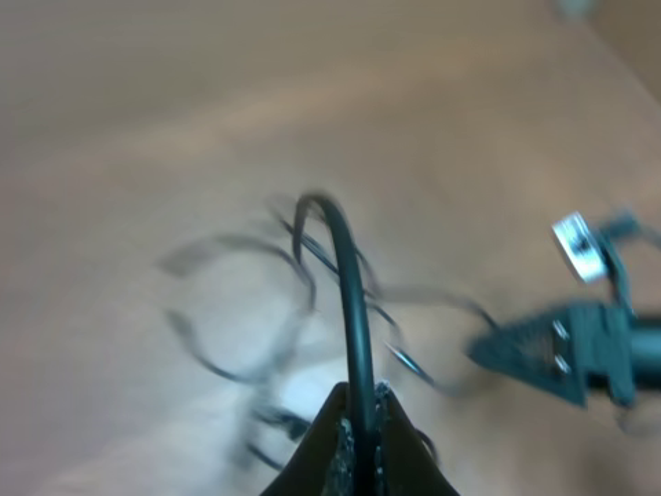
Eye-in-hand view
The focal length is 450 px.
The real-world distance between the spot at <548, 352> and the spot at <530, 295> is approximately 32.0 cm.
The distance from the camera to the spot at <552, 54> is 83.3 cm.
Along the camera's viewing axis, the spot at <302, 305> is 55.3 cm out.
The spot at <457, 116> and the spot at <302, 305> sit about 41.7 cm from each other.
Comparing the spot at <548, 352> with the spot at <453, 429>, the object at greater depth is the spot at <453, 429>.
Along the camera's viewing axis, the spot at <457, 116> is 72.8 cm out.
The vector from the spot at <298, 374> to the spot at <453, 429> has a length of 19.0 cm.
